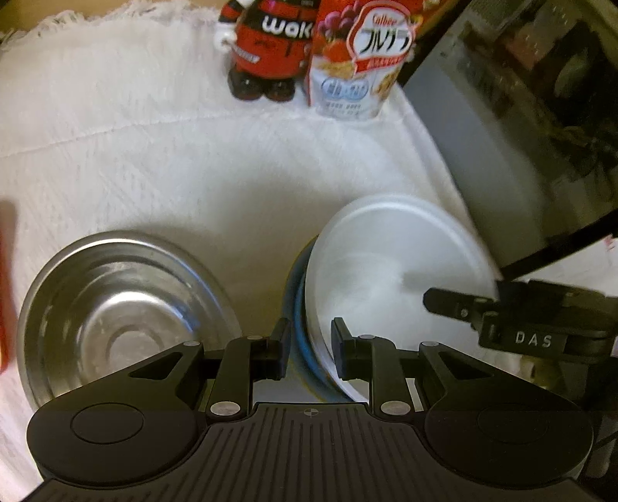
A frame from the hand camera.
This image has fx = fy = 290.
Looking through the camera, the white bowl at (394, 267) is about 191 millimetres away.
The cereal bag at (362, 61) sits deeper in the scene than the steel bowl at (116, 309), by 83 millimetres.
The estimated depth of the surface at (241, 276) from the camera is 253 millimetres.
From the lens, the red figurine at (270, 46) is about 249 millimetres away.
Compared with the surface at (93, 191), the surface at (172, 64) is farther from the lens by 50 millimetres.
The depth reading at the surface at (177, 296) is 200 millimetres.
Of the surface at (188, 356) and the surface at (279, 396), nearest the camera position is the surface at (188, 356).
